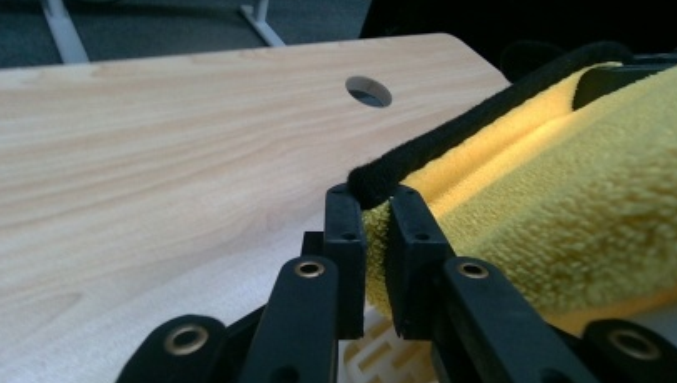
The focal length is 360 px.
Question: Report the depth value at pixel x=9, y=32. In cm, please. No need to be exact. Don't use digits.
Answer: One hundred eleven centimetres

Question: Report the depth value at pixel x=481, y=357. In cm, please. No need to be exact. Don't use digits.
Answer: Six centimetres

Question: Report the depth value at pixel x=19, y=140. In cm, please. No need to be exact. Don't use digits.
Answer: Twenty-one centimetres

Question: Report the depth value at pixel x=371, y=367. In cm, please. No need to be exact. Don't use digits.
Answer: Eighteen centimetres

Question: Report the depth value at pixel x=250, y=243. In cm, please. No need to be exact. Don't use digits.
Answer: Twenty-one centimetres

